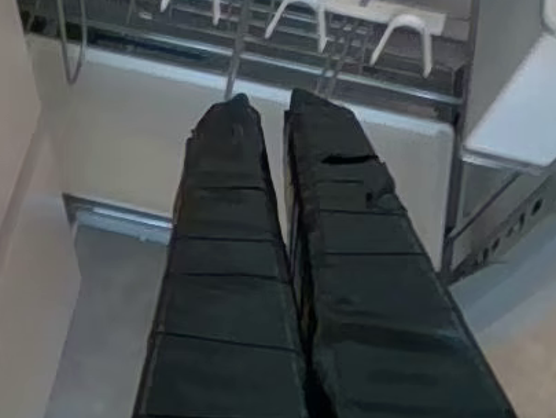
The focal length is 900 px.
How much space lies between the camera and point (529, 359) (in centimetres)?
89.9

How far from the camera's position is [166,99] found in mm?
809

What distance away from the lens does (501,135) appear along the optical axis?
0.572m

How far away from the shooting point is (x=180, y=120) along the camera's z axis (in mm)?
813

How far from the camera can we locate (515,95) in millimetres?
524
